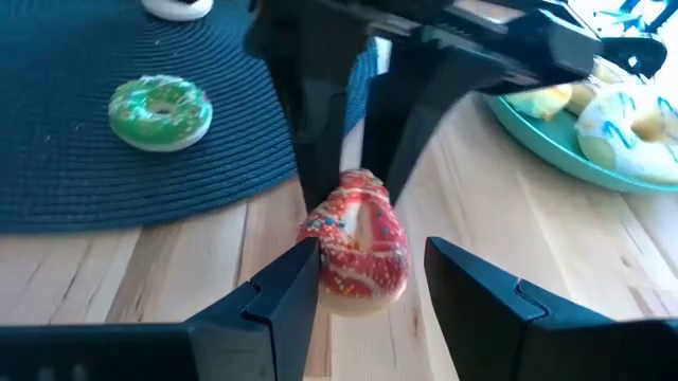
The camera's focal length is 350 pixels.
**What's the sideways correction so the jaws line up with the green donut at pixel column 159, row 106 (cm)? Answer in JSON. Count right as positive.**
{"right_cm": -10.9}

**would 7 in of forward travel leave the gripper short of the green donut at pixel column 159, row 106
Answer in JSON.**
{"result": false}

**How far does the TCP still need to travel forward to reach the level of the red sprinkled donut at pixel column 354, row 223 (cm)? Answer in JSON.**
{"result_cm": 0.7}

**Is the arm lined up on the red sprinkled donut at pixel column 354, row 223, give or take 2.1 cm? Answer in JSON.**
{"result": true}

